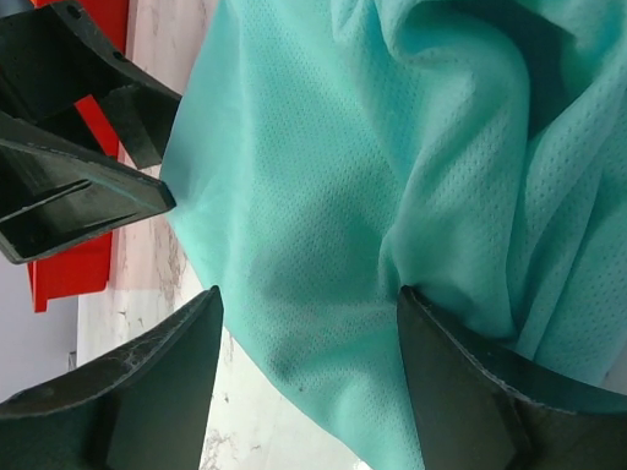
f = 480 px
Q1. Less than 20 cm between the lens and the surface at column 383, row 228? Return a boolean.
A1. true

Q2. Less than 7 cm between the lens and the surface at column 267, row 200? Return a boolean.
A2. false

Q3. Less than 30 cm between the lens and the surface at column 245, row 28? Return a boolean.
A3. true

Q4. Less than 5.9 cm between the lens and the surface at column 539, row 300? Return a boolean.
A4. false

Q5. Less than 2 cm between the lens and the surface at column 566, row 462? Return a boolean.
A5. false

Q6. Less than 30 cm between the lens and the surface at column 383, row 415? Return a boolean.
A6. true

